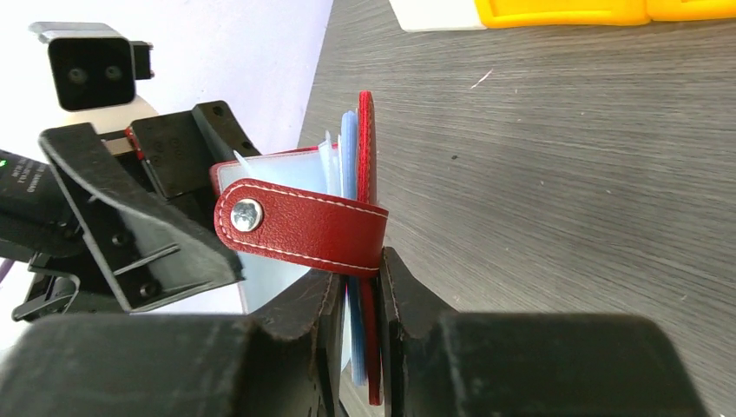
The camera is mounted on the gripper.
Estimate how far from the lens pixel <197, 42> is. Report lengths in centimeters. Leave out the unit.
63.3
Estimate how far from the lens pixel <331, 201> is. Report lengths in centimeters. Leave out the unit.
10.6
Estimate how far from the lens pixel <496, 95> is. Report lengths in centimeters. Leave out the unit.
30.2
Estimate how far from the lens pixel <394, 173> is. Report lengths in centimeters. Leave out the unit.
41.0
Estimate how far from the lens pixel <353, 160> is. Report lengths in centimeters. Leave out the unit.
12.5
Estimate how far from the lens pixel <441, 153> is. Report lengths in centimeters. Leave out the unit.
34.9
